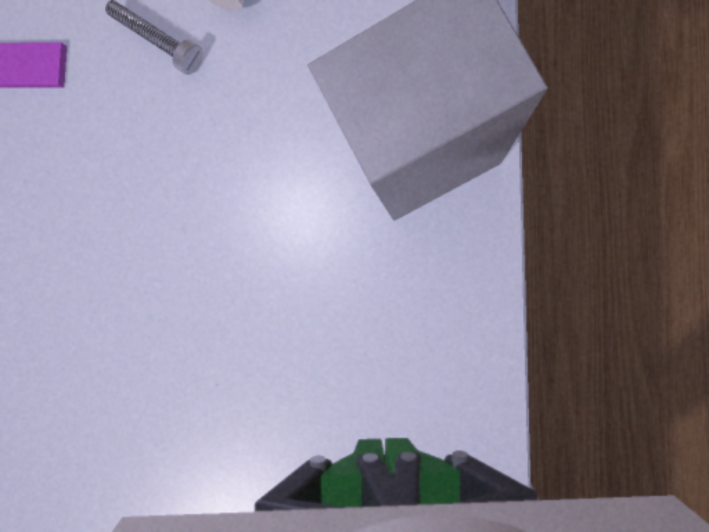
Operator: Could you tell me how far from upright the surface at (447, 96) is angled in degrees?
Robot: 90
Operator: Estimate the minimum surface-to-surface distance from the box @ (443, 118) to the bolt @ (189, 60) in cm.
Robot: 13.1
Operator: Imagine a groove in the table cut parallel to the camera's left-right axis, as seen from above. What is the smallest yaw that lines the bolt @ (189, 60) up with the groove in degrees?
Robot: 34
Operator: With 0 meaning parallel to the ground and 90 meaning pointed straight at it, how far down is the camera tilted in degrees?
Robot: 81
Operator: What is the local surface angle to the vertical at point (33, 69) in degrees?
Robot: 90
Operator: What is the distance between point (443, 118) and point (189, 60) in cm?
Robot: 23.1
